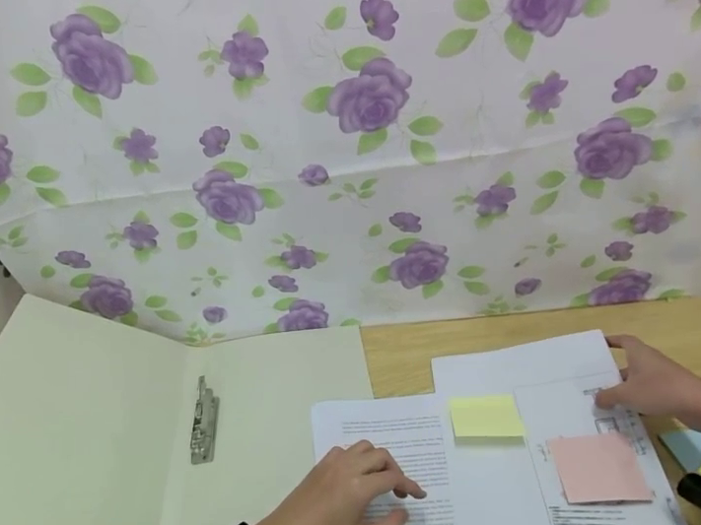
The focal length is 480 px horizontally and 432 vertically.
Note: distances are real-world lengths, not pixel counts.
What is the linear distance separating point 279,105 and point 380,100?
0.105m

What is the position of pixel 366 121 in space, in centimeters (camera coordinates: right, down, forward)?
(1.7, -17.0, 53.6)

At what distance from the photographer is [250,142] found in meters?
0.541

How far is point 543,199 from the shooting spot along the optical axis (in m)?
0.623

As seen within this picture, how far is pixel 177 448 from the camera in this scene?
57.8 centimetres

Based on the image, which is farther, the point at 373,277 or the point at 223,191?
the point at 373,277

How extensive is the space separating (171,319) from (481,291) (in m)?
0.454

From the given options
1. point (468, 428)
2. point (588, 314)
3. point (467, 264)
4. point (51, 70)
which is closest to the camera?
point (51, 70)

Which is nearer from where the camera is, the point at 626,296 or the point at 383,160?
the point at 383,160

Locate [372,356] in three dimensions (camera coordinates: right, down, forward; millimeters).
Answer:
(31, 148, 689)

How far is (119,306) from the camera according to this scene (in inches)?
27.18

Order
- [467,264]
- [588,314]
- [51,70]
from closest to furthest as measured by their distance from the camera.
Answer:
[51,70], [467,264], [588,314]

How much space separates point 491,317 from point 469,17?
0.451m

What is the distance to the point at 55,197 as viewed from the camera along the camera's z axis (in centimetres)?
56.5

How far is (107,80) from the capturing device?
1.626ft

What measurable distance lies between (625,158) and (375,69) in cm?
32.2

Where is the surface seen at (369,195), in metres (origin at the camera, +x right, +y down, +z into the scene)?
(0.023, -0.091, 0.599)

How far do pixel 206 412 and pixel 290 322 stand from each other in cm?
18.9

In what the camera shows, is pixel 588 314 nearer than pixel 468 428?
No

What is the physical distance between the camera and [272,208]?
23.74 inches

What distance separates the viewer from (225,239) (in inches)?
24.76

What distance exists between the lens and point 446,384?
64.0 cm

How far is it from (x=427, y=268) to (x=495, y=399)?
206 millimetres
